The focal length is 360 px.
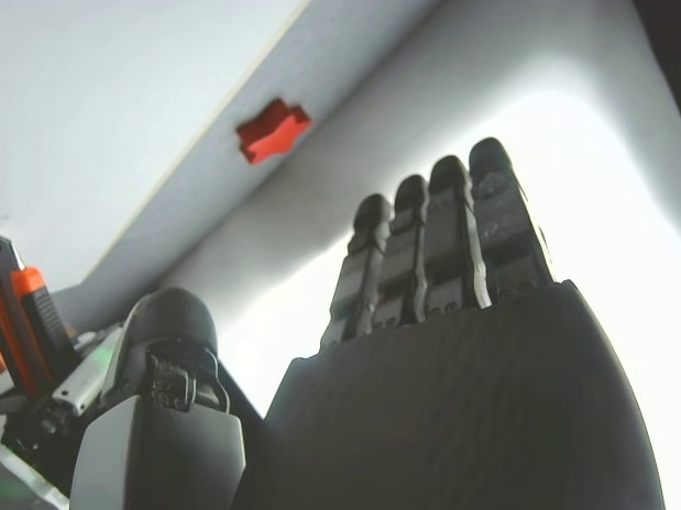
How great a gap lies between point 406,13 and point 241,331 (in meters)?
0.388

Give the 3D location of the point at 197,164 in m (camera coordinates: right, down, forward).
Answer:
(-0.102, -0.065, 0.273)

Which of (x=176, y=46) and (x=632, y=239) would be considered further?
(x=632, y=239)

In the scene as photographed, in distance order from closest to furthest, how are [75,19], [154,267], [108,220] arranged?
[75,19], [108,220], [154,267]

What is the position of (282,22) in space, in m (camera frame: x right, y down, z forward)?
(-0.030, -0.120, 0.194)

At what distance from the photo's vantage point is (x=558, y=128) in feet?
0.969

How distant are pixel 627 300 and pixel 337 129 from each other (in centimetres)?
32.1

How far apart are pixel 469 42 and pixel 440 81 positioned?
0.036 meters

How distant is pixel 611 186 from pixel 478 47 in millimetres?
163

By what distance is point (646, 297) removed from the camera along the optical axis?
309mm

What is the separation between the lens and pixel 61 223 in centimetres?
22.5

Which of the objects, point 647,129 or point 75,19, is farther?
point 647,129

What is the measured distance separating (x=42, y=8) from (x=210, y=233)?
0.359 meters

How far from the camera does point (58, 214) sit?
8.46 inches

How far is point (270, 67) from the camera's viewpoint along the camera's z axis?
0.225 meters

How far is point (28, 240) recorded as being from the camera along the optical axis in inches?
8.57

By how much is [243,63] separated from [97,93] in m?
0.076

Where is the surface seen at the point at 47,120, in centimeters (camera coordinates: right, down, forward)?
(-11.5, -5.3, 15.2)

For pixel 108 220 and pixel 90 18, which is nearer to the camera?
pixel 90 18

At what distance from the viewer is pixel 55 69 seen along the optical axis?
5.28 inches

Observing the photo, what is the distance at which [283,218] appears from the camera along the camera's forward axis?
1.378 feet

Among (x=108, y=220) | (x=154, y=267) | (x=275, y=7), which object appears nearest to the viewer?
(x=275, y=7)

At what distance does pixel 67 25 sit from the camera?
123 millimetres
